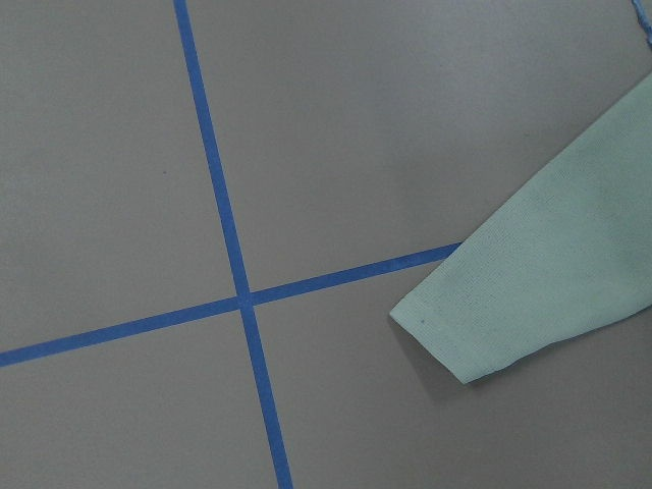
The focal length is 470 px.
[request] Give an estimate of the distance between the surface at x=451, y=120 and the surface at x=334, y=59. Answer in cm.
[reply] 11 centimetres
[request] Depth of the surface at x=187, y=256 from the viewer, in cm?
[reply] 36 centimetres
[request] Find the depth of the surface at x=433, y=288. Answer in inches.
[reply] 14 inches
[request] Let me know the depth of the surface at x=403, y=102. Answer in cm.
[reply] 39 centimetres
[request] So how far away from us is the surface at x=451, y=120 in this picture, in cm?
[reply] 39 centimetres
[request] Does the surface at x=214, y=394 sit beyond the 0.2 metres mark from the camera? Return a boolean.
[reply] true
